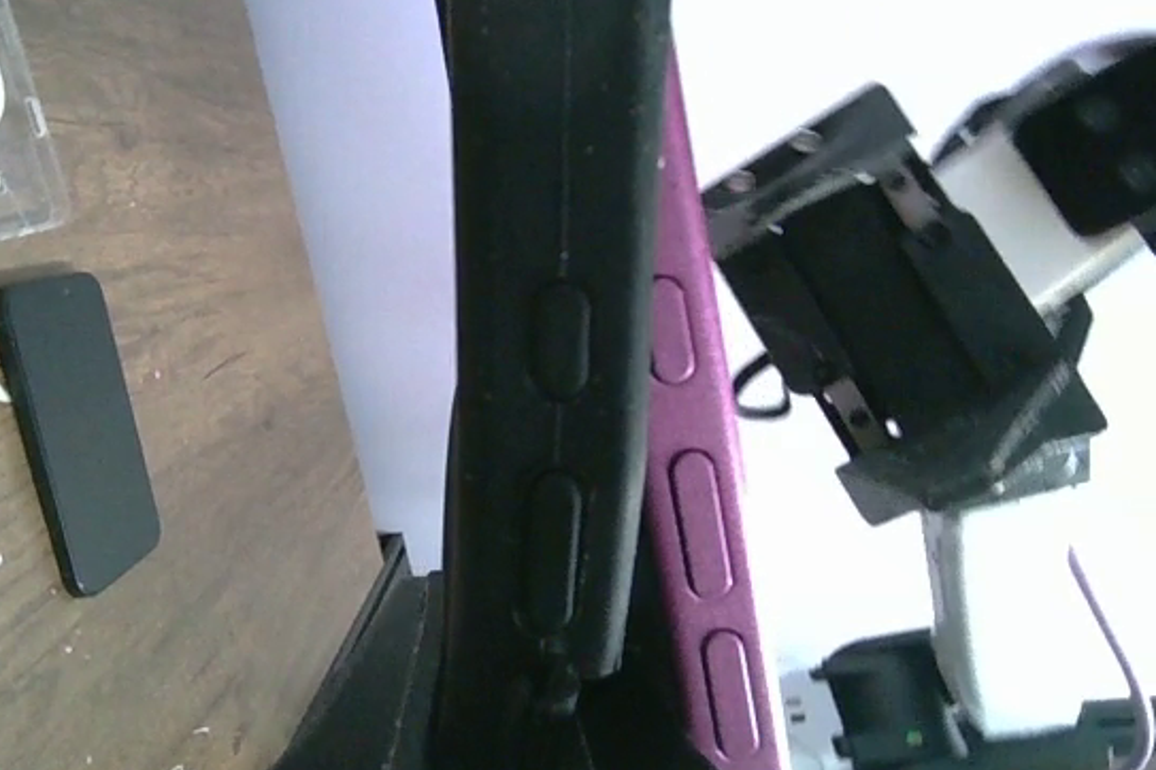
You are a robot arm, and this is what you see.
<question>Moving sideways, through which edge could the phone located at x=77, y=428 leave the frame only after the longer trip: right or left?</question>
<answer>right</answer>
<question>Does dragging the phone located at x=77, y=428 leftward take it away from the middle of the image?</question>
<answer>yes</answer>
